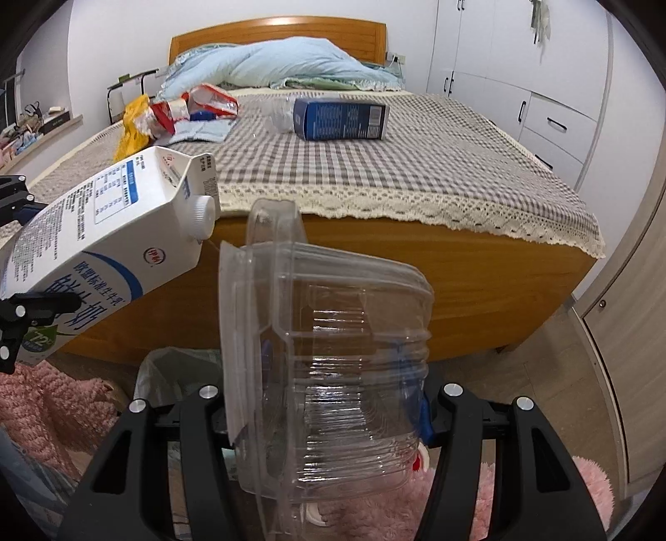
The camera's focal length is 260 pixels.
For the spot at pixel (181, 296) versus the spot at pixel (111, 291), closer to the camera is the spot at pixel (111, 291).
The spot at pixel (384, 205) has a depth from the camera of 22.1 centimetres.
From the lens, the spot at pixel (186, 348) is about 36.6 centimetres away.
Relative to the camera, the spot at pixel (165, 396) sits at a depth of 35.3 centimetres.
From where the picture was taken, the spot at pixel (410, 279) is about 8.5 centimetres away.
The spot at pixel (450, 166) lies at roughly 27.8 centimetres from the camera.
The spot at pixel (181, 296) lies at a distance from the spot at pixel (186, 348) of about 14.4 centimetres.
